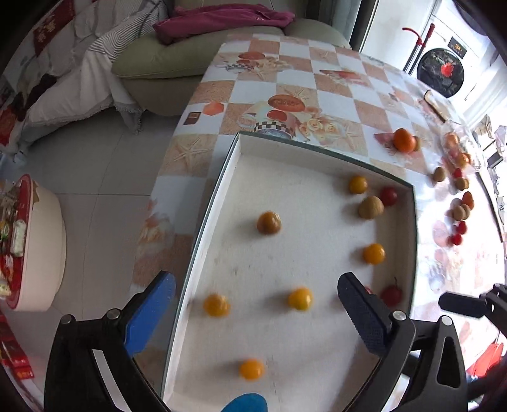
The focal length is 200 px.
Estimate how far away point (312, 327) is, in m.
0.15
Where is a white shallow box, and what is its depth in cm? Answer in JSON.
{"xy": [234, 158], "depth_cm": 19.3}
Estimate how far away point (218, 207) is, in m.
0.18
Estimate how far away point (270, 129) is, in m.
0.23
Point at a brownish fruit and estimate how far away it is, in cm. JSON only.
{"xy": [268, 222], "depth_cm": 17.1}
